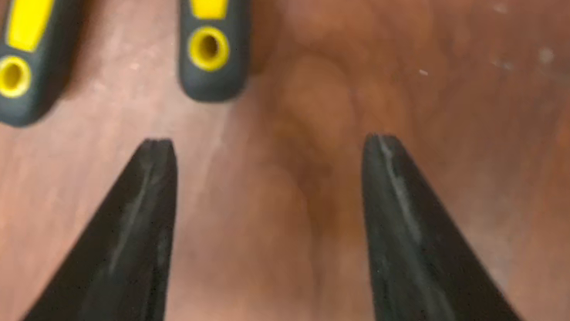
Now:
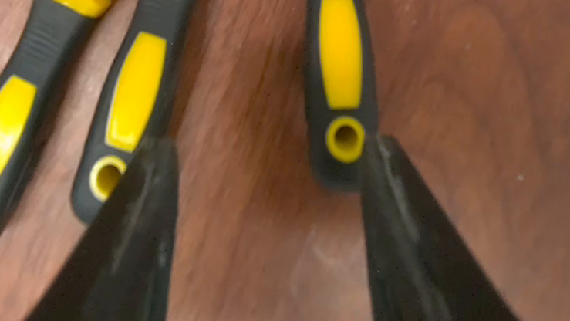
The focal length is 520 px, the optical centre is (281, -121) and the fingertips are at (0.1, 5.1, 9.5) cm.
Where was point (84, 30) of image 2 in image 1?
out of view
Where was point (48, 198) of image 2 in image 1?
out of view
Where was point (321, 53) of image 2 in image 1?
out of view
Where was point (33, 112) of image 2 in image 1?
out of view
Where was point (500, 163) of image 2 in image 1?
[402, 58]
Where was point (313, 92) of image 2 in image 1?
[182, 3]
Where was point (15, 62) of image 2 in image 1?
out of view
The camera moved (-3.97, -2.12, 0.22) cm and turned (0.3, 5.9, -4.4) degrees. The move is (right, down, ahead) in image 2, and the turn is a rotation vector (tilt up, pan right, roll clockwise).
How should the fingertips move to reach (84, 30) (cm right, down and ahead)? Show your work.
In image 1: out of view, so can't triangulate
Depth by eye ≈ 11.9 cm
Right of the camera ≈ -4.5 cm
Down from the camera ≈ 3.2 cm
Offset = (right, down, depth) − fingertips = (-4.5, 3.2, 11.9) − (0.1, 5.1, 9.5) = (-4.6, -1.9, 2.4) cm
Would closing now pinch that exact spot? no
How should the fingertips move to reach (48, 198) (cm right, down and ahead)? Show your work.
In image 1: out of view, so can't triangulate
Depth by eye ≈ 12.2 cm
Right of the camera ≈ -5.5 cm
Down from the camera ≈ 7.0 cm
Offset = (right, down, depth) − fingertips = (-5.5, 7.0, 12.2) − (0.1, 5.1, 9.5) = (-5.6, 1.9, 2.7) cm
Would closing now pinch that exact spot? no
